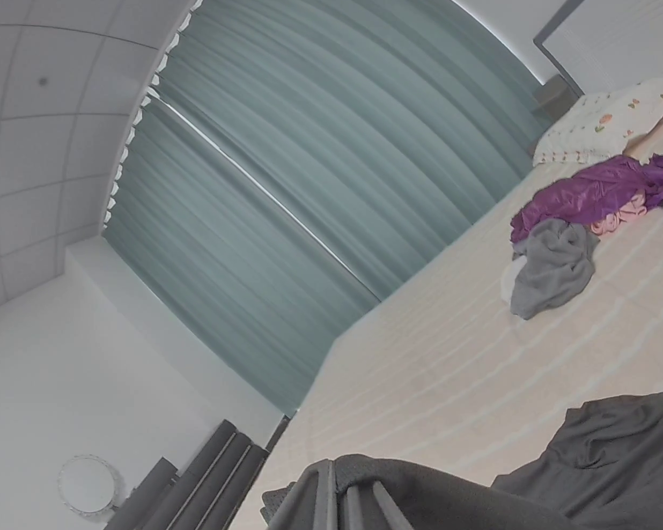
Quick one: depth of point [219, 501]? Answer in a sentence.
It's about 159cm away.
How far apart, point to point, are point [178, 85] and point [132, 428]? Answer in a sentence.
That's roughly 283cm.
Give me the direct distance from point [252, 440] to point [238, 204]. Tell me briefly.
About 205cm, straight-line.
